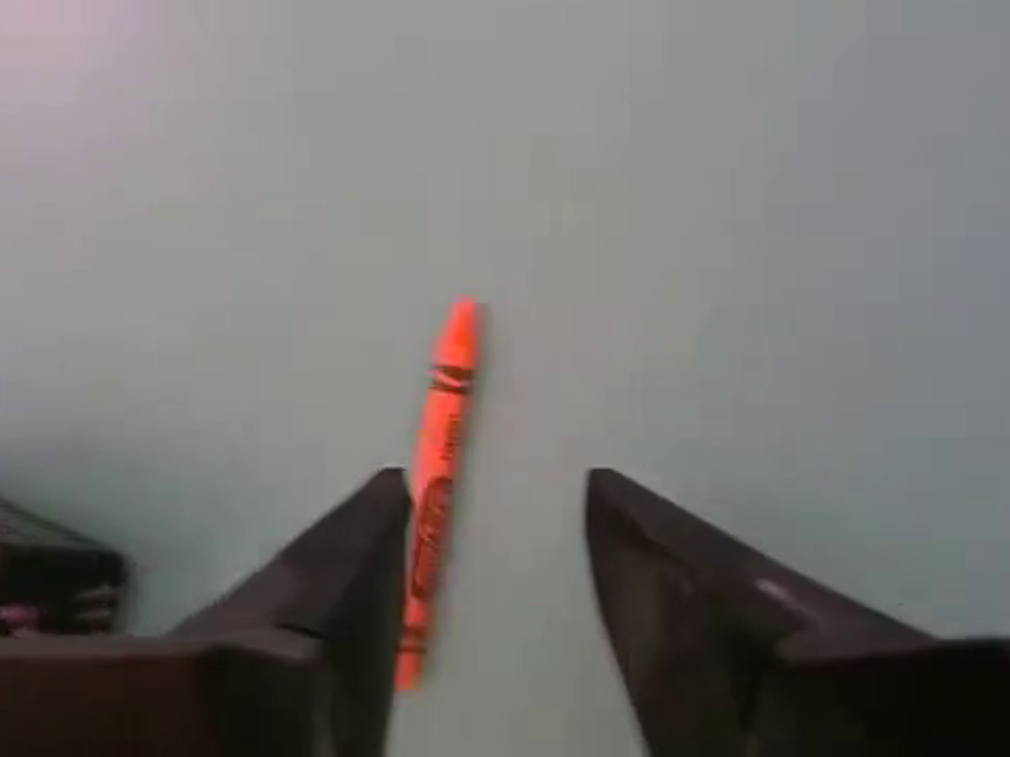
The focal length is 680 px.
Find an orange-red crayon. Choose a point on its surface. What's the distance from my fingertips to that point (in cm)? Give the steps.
Where the fingertips would meet: at (495, 506), depth: about 11.0 cm
Orange-red crayon: at (438, 463), depth: about 15.2 cm
Ahead = object depth - fingertip depth = 15.2 - 11.0 = 4.2 cm
Right of the fingertips: about -0.9 cm
Down from the fingertips: about -0.2 cm
Total distance = sqrt(ahead^2 + right^2 + down^2) = sqrt(4.2^2 + (-0.9)^2 + (-0.2)^2) = 4.3 cm
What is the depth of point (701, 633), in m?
0.07
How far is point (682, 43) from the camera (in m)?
0.14
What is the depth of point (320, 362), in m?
0.17
